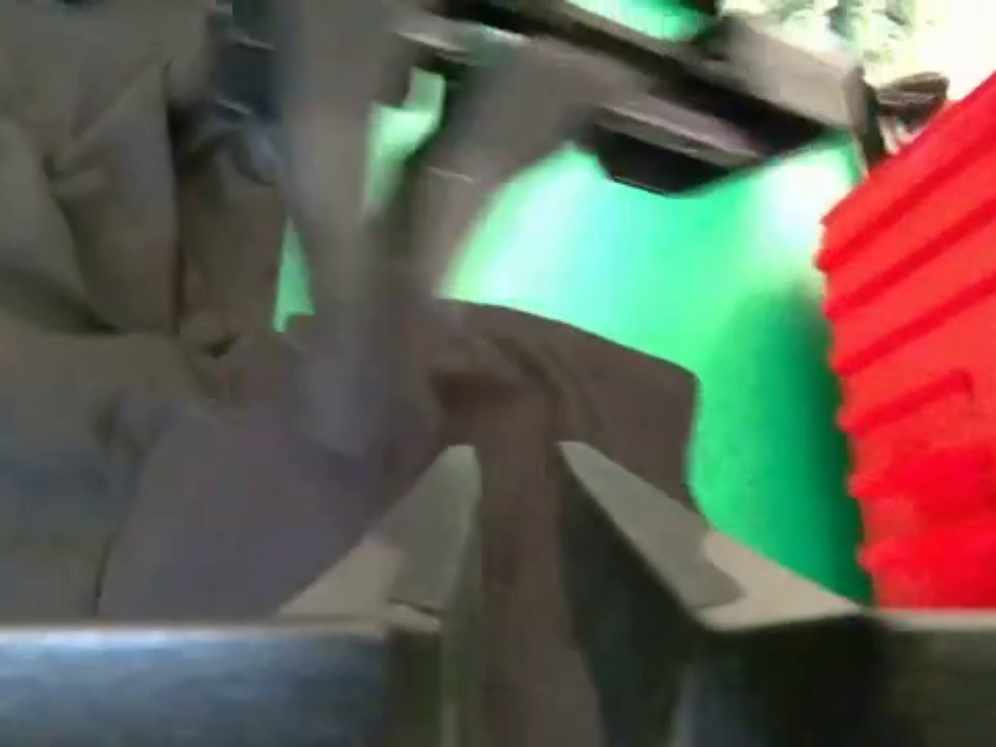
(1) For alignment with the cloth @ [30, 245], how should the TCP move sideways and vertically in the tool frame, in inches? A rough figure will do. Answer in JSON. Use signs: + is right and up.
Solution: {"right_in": -6, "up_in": 1}
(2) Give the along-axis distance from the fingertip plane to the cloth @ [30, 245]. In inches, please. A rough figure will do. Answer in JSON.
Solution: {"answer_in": 6}
